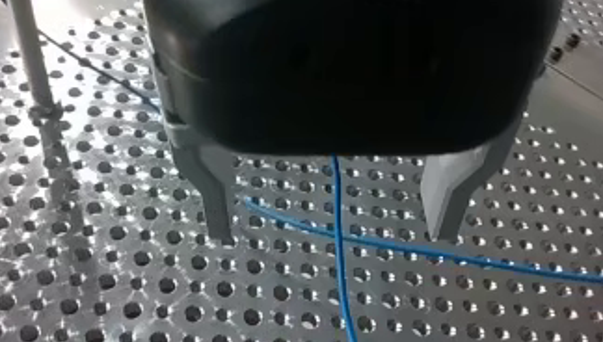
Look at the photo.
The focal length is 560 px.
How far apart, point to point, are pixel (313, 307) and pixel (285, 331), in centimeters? Just about 2.0 cm.
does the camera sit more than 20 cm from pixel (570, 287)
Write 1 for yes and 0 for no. 1
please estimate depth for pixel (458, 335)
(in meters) Roughly 0.283 m from the viewpoint.
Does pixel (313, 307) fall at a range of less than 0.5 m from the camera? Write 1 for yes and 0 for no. 1
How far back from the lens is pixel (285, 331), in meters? Roughly 0.268 m.
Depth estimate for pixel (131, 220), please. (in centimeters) Estimated at 29.4 cm.
